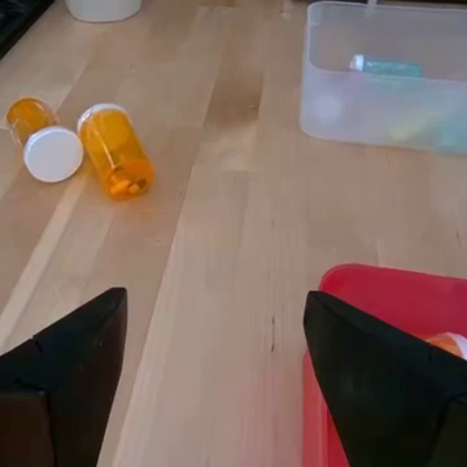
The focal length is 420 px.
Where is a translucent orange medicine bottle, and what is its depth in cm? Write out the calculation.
Pixel: (108, 136)
Edge pixels: (93, 106), (136, 195)
Span in the image = √((136 − 93)² + (195 − 106)²) = 99 px
Actual span ≈ 7.8 cm
Distance from the camera = focal length × actual span ÷ span in the image = 420 × 7.8 ÷ 99 = 33.1 cm
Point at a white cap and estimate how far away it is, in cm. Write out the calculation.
Pixel: (53, 151)
Edge pixels: (23, 154), (82, 154)
Span in the image = 82 − 23 = 59 px
Actual span ≈ 4.5 cm
Distance from the camera = focal length × actual span ÷ span in the image = 420 × 4.5 ÷ 59 = 32.0 cm
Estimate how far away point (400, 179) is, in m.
0.338
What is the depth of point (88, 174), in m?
0.345
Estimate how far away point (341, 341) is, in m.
0.085
